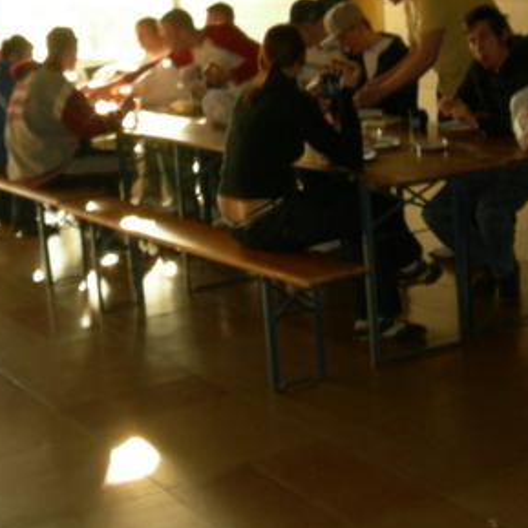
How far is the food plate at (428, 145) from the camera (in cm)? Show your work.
Endpoints: (413, 147), (449, 144)
Real span ≈ 15.1 cm
Span in pixels = sqrt((449 - 413)^2 + (147 - 144)^2) = 36 px
Focal length ≈ 1210 px
Distance = focal length * real span / span in pixels = 1210 * 15.1 / 36 = 507.5 cm
